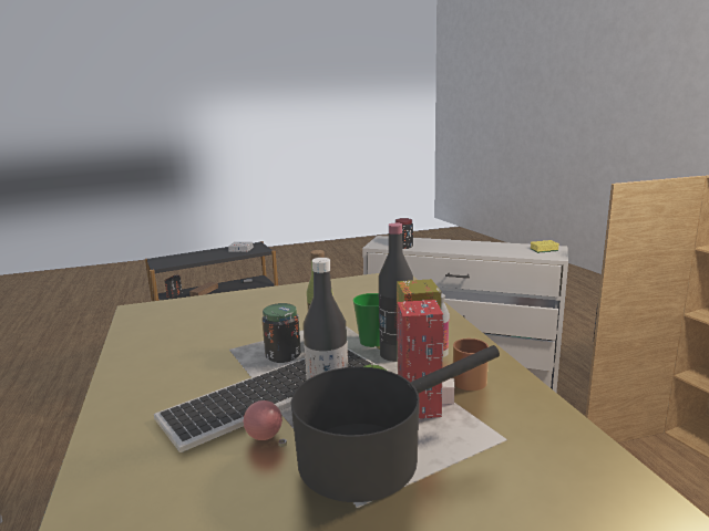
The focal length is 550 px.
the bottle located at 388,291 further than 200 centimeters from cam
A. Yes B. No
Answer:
B.
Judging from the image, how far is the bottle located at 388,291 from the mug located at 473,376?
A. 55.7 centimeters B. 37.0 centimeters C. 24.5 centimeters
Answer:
C.
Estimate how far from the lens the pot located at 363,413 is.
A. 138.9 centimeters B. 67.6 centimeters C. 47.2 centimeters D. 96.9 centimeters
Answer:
D.
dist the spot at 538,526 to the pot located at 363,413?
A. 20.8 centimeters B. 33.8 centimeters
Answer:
B.
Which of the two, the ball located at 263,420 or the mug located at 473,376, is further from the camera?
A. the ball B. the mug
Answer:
B.
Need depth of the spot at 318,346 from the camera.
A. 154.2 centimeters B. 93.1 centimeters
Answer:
B.
